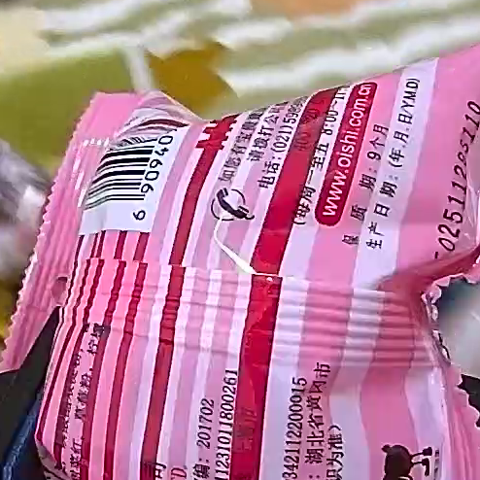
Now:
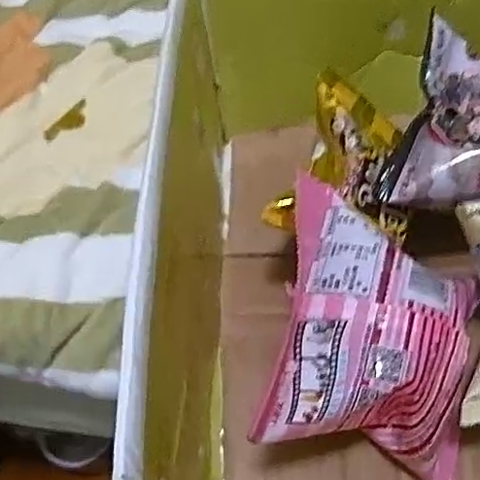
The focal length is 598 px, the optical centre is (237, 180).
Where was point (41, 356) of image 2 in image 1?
out of view
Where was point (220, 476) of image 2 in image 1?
out of view
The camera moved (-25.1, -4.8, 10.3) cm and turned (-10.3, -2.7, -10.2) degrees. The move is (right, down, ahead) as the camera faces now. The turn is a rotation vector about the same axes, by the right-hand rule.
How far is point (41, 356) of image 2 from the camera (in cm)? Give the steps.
In image 1: out of view, so can't triangulate
Depth by eye ~ 52.4 cm
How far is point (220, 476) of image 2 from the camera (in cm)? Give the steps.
In image 1: out of view, so can't triangulate
Depth by eye ~ 26.5 cm
